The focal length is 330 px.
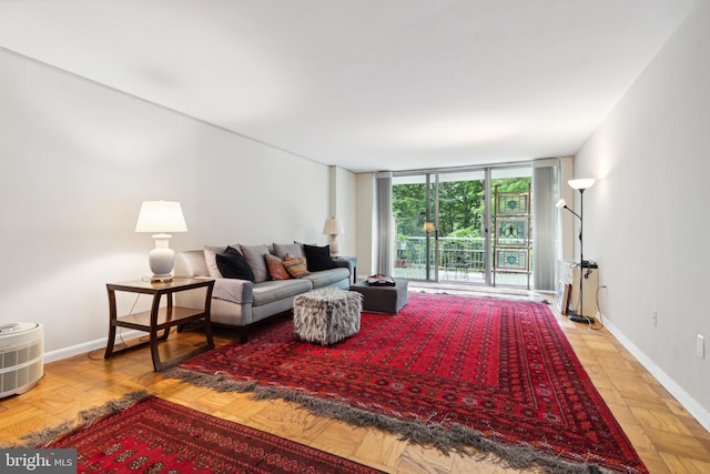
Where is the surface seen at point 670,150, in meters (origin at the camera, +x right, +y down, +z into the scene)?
(2.23, -0.61, 2.33)

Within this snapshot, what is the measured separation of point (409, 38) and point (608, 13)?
1230 millimetres

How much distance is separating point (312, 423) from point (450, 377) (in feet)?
3.63

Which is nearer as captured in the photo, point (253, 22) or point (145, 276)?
point (253, 22)

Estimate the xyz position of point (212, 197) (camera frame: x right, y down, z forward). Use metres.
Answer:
(-1.82, -0.51, 4.23)

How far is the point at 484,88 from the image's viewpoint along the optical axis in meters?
3.14

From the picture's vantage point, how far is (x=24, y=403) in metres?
2.05

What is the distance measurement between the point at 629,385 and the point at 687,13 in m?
2.46

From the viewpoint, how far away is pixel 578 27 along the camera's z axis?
2.21 m

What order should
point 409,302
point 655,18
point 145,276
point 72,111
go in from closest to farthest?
point 655,18
point 72,111
point 145,276
point 409,302

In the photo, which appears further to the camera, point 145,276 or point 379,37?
point 145,276

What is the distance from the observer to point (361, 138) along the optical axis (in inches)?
190

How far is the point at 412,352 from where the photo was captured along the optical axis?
294 centimetres

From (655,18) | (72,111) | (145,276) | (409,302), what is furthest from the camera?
(409,302)

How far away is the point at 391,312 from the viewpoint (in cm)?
427

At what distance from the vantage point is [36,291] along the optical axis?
8.64 feet

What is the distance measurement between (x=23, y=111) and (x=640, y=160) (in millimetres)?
5080

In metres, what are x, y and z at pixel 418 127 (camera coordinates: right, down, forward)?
(0.83, -1.43, 4.29)

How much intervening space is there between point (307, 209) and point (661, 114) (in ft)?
16.2

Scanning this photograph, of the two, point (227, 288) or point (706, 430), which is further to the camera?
point (227, 288)

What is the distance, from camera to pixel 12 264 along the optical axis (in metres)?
2.51

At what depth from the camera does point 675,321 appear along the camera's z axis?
2.24 meters

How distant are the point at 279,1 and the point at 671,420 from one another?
332 centimetres
